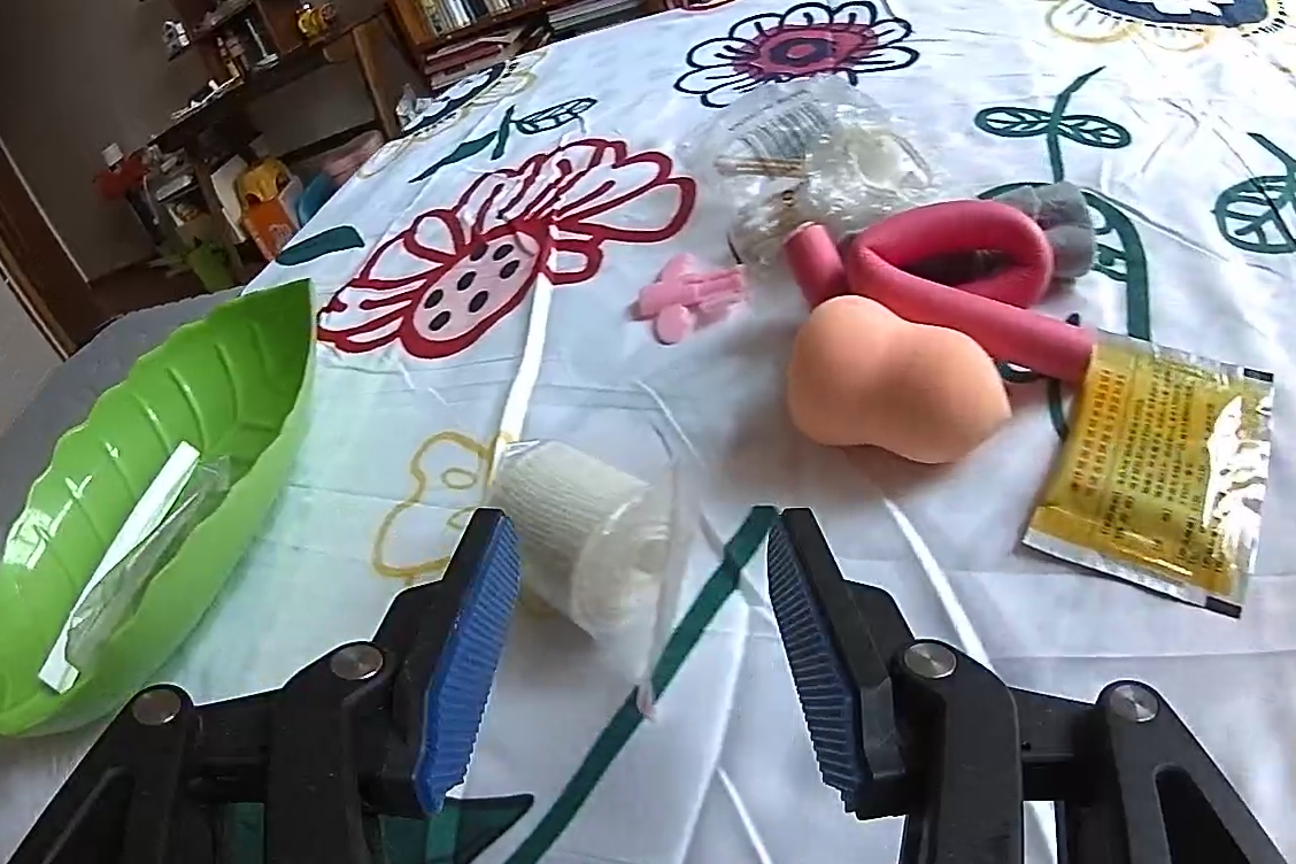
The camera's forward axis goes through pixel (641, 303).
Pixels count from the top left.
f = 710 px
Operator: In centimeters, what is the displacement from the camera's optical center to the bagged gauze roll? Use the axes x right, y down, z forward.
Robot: [-1.3, 4.0, 15.0]
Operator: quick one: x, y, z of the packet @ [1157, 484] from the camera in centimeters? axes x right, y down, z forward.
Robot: [12.2, 3.4, 13.6]
